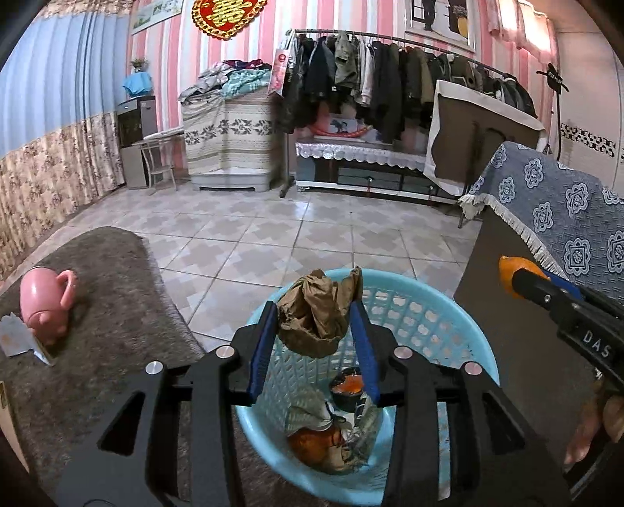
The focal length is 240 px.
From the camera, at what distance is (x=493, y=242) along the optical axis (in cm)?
59.8

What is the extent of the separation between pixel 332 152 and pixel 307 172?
0.852ft

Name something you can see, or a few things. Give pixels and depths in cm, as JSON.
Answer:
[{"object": "blue basket", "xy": [460, 324], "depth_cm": 22.5}]

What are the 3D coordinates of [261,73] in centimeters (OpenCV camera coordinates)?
(-39.3, -133.5, 145.7)

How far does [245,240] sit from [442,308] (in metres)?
1.174

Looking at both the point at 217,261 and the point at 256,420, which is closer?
the point at 256,420

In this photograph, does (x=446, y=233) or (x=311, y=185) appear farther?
(x=311, y=185)

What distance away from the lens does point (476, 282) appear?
2.247 ft

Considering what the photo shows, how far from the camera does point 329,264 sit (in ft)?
3.738

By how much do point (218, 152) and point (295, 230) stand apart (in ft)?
3.202

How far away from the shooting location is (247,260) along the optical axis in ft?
3.745

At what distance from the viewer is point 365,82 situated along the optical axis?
131.9 centimetres

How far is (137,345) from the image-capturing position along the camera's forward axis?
169 mm

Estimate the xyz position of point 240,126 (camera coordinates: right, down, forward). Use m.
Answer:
(-0.547, -0.926, 1.609)

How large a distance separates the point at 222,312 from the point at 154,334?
2.339 feet

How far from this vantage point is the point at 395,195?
184.0 centimetres

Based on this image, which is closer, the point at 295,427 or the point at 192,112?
the point at 295,427

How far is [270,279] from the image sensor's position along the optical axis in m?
1.038
